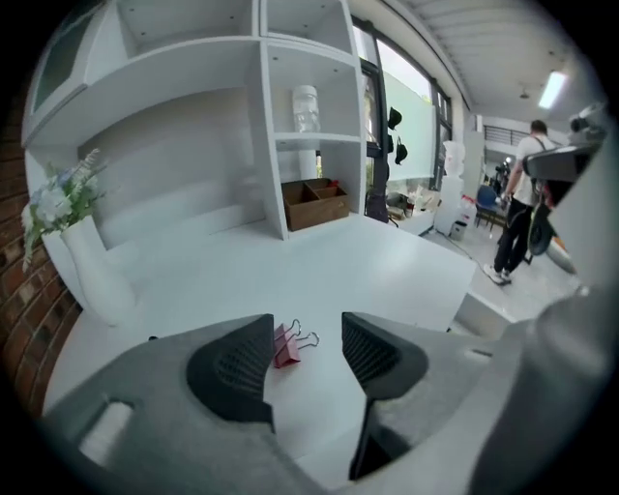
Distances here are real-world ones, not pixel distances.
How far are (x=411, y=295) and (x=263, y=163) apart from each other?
431 millimetres

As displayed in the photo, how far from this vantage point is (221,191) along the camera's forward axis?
518 millimetres

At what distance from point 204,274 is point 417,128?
2.627 metres

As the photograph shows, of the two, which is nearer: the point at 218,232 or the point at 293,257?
the point at 293,257

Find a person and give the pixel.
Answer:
(518, 209)

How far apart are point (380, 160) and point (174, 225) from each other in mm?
1620

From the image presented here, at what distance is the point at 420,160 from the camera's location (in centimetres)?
168.2

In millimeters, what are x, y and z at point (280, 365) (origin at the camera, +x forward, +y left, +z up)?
(123, 30, -127)

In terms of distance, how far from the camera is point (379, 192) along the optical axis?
1206mm

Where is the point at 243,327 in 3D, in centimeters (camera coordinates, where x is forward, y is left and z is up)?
(6.7, 3.5, -4.4)

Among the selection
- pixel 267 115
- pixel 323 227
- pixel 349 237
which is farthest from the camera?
pixel 323 227

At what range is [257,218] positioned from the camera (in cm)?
54.1

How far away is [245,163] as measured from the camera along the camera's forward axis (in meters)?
0.520

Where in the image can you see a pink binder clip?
(287,343)

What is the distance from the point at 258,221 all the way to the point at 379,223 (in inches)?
16.51

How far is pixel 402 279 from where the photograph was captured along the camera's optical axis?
217mm

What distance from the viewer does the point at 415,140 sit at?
57.76 inches

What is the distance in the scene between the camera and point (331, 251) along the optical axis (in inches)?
12.20

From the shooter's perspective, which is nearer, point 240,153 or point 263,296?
point 263,296
